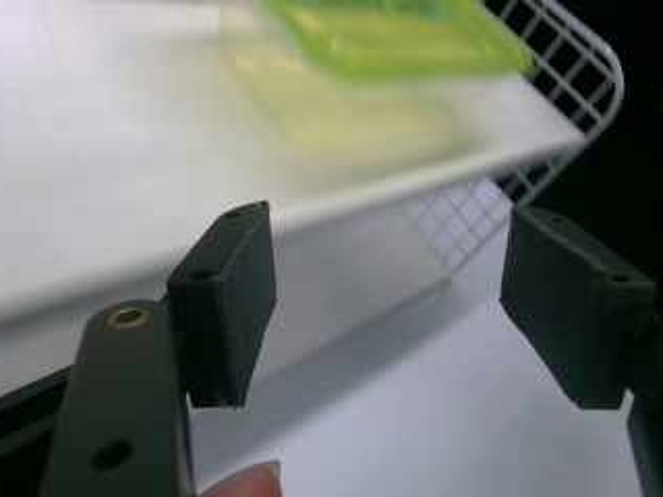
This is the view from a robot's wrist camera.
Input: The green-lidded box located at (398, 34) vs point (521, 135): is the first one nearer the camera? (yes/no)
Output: Yes.
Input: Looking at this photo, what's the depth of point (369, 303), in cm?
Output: Depth: 40.2 cm.
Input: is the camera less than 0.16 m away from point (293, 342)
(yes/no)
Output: No.
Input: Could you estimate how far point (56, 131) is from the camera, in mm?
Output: The camera is 158 mm from point (56, 131).
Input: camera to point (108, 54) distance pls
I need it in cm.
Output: It's about 19.2 cm away.
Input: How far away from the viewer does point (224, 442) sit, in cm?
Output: I'd say 30.4 cm.
